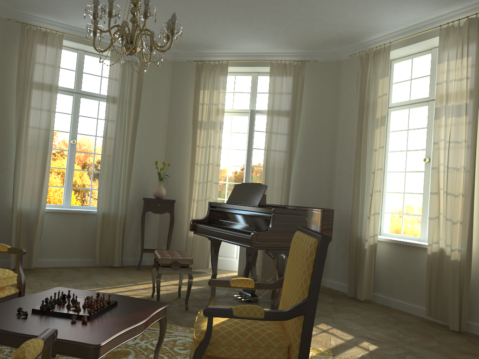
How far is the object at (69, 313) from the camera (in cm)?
254.6
